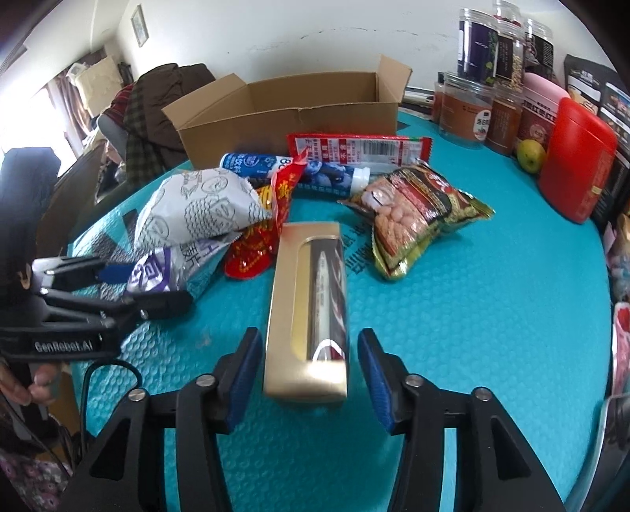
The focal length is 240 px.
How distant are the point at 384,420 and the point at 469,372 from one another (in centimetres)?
8.7

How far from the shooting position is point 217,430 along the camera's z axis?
0.062m

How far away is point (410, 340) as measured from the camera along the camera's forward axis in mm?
137

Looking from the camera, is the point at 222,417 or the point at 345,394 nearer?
the point at 222,417

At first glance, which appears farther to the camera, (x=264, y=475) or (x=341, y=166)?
(x=341, y=166)

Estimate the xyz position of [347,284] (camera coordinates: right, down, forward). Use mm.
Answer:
(26, 10, 168)

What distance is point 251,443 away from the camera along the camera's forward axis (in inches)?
4.32

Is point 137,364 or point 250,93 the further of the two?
point 250,93

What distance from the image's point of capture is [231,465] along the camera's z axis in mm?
101

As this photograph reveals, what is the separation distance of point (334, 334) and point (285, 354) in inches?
0.91

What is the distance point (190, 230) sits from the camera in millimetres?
147

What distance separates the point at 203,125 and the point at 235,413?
0.814 ft

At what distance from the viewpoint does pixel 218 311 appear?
16.6 cm

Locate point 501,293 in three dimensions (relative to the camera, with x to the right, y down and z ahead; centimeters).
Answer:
(14.6, 1.8, 14.3)

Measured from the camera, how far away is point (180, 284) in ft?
0.486

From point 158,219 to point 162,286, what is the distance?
0.151 ft

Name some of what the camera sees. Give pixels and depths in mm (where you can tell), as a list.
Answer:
- peanut bag (413, 208): 152 mm
- green fruit (529, 155)
- red canister (575, 157)
- gold window box (307, 315)
- chair (113, 134)

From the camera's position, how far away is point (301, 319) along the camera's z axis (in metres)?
0.109
